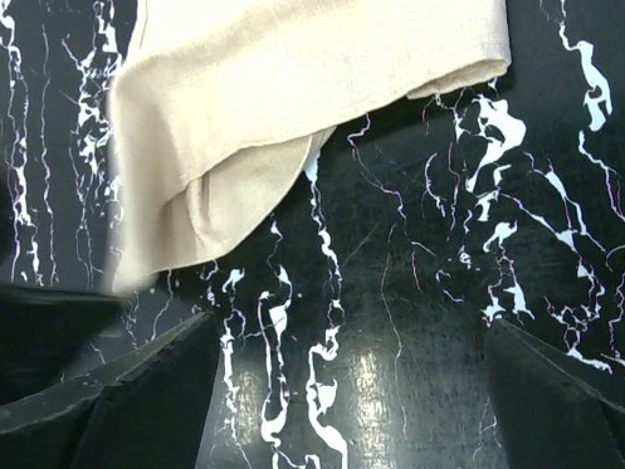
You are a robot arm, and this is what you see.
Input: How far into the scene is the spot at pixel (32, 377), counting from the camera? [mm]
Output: 263 millimeters
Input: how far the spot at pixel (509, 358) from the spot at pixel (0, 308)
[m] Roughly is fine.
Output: 0.24 meters
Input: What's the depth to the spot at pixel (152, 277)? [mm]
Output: 404 millimeters
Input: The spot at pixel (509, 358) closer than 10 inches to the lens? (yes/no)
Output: Yes
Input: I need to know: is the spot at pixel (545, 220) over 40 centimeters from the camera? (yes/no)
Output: No
